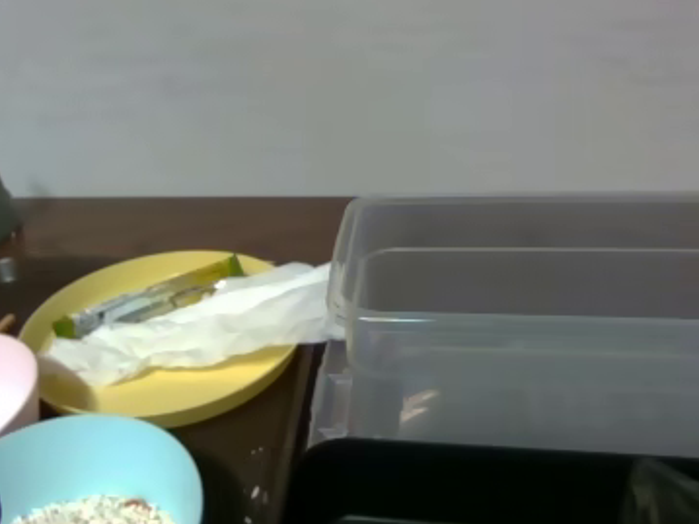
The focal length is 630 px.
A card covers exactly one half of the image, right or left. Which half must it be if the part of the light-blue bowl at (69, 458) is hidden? Left
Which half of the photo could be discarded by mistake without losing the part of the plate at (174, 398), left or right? Right
